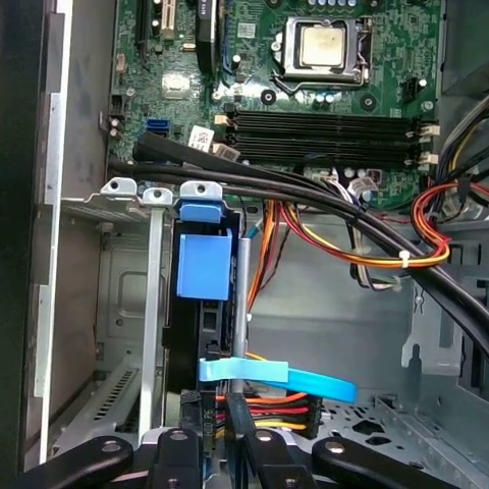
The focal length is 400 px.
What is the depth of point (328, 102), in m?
0.301
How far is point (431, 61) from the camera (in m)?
0.300
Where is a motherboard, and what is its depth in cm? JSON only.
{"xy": [319, 89], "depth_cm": 30.2}
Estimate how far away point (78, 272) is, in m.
0.262
